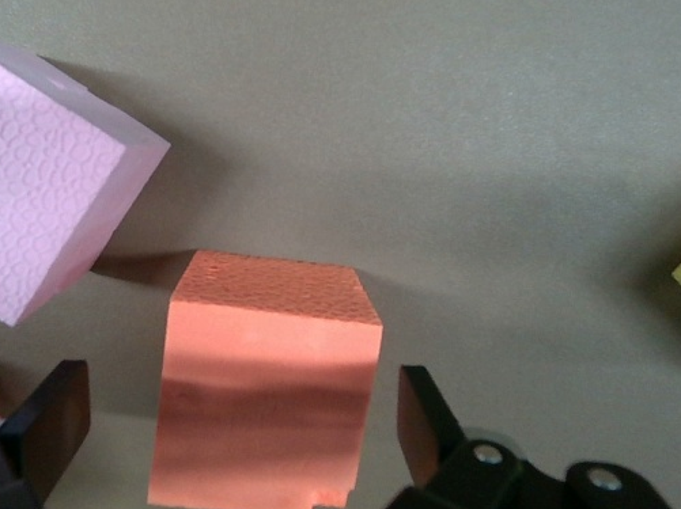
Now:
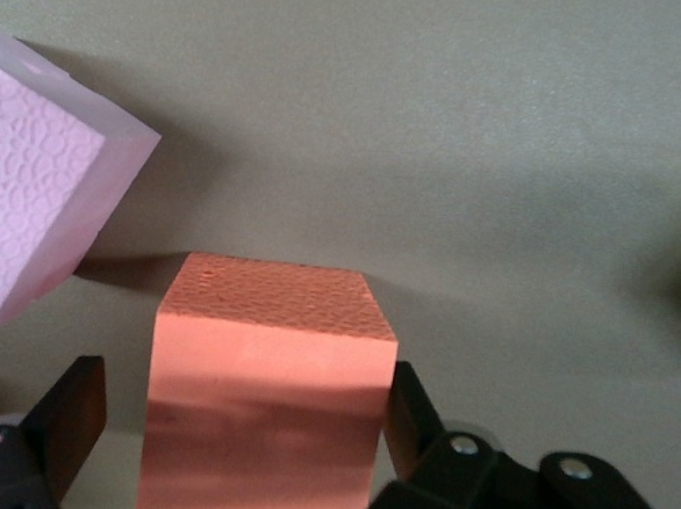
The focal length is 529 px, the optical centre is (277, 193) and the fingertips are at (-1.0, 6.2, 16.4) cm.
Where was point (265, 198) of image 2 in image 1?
[265, 201]
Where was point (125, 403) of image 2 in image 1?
[138, 388]
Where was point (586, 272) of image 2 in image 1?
[560, 266]
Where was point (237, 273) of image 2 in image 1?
[240, 268]
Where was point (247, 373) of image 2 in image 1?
[250, 353]
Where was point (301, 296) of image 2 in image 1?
[297, 288]
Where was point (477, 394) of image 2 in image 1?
[461, 380]
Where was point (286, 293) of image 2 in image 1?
[284, 285]
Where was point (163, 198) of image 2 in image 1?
[173, 201]
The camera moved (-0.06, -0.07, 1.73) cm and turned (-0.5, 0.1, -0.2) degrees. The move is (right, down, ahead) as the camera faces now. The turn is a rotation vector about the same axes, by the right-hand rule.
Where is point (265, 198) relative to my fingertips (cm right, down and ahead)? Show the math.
Match in image 1: (265, 201)
Lens distortion: small
With the camera's turn undone = (265, 201) rotated by (0.5, -0.1, 0.2) degrees = (264, 196)
Disparity in y = 196 - 198 = -2 px, too small to triangulate
Estimated depth ~ 18.0 cm
Right of the camera = (x - centre x) * depth / focal length = (265 - 277) * 18.0 / 529 = -0.4 cm
Down from the camera = (y - centre y) * depth / focal length = (198 - 193) * 18.0 / 529 = 0.2 cm
From the fingertips = (right, down, depth) - fingertips = (-0.4, 0.2, 18.0) - (-1.0, 6.2, 16.4) = (0.6, -6.0, 1.6) cm
Between the fingers? no
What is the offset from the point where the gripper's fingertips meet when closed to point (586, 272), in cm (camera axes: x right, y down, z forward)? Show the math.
Match in image 1: (560, 266)
Lens distortion: small
With the camera's turn undone = (560, 266) rotated by (0.5, -0.1, 0.2) degrees = (558, 262)
Disparity in x = 558 - 586 = -28 px
Pixels from centre = 558 - 277 = 281 px
Depth = (focal length * move right - pixels from centre * move ahead) / disparity = (529 * (-0.06) - 281 * 1.73) / (-28) = (-31.74 - 486.13) / (-28) = -517.87 / (-28) = 18.5 cm
Right of the camera = (x - centre x) * depth / focal length = (586 - 277) * 18.5 / 529 = 10.8 cm
Down from the camera = (y - centre y) * depth / focal length = (272 - 193) * 18.5 / 529 = 2.8 cm
From the fingertips = (right, down, depth) - fingertips = (10.8, 2.8, 18.5) - (-1.0, 6.2, 16.4) = (11.8, -3.4, 2.1) cm
Between the fingers? no
